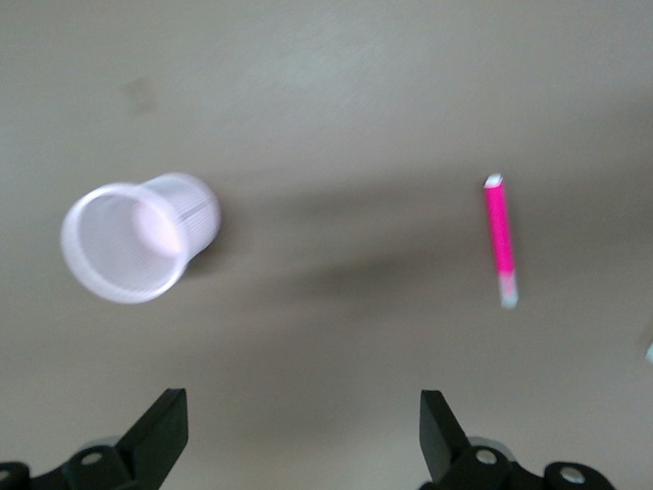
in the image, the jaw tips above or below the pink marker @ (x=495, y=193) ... below
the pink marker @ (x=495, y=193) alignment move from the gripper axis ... 16.3cm to the right, 9.6cm up
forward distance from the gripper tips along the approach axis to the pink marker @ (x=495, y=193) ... 21.0cm
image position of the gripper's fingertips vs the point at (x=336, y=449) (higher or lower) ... higher
